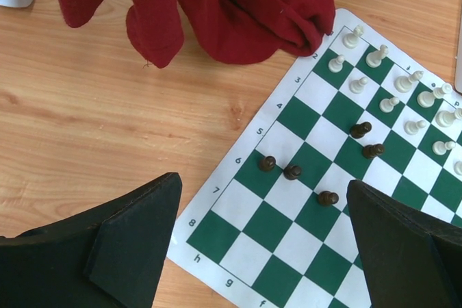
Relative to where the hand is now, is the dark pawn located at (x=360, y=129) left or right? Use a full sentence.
From the hand's current position, the dark pawn located at (x=360, y=129) is to the right.
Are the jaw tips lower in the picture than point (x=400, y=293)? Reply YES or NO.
NO.
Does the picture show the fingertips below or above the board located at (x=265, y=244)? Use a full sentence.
The fingertips appear above the board located at (x=265, y=244) in the picture.
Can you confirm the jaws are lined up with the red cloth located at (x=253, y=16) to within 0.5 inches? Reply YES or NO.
NO
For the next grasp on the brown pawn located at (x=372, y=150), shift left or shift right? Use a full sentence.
In this image, the brown pawn located at (x=372, y=150) sits on the gripper's right.
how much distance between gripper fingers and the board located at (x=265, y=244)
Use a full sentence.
The Euclidean distance from the gripper fingertips to the board is 6.2 inches.
